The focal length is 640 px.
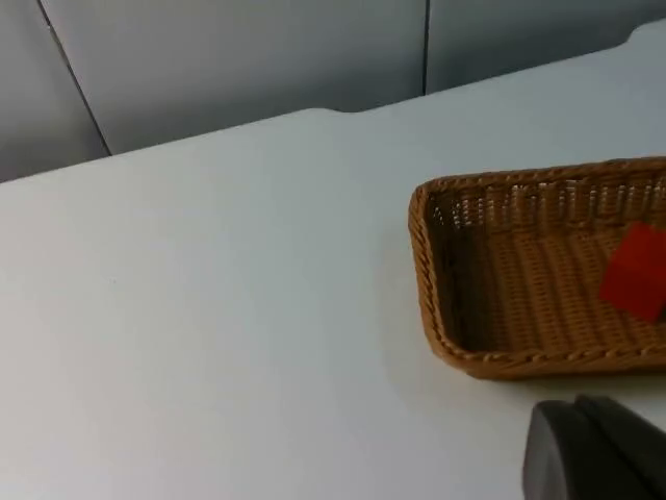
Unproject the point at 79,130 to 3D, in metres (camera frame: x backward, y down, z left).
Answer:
(-0.784, -0.159, 0.314)

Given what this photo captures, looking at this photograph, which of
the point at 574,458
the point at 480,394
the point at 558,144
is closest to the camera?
the point at 574,458

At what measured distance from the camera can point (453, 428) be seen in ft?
1.63

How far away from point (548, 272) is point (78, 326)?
0.43 m

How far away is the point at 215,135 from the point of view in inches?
29.90

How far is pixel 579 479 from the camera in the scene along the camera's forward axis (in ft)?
0.30

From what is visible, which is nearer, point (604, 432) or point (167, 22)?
point (604, 432)

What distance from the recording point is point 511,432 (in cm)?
49.2

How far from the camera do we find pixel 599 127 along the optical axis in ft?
2.31

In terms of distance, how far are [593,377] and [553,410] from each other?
1.448ft

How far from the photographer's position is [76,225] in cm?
68.3

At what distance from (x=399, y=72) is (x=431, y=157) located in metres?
0.17

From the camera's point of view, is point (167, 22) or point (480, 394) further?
point (167, 22)

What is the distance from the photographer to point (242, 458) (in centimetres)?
49.8

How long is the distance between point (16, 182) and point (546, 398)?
61.3 centimetres

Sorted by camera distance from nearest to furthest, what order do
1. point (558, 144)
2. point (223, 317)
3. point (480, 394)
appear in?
point (480, 394) → point (223, 317) → point (558, 144)

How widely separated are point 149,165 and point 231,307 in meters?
0.24

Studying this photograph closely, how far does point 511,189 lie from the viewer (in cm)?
58.3

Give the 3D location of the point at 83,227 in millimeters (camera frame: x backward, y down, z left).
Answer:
(-680, -36, 268)

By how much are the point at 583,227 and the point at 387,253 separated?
184 mm

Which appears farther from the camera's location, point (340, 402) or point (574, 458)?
point (340, 402)

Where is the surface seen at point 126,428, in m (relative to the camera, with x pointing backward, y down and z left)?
(-0.524, 0.136, 0.171)

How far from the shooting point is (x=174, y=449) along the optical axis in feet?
1.67
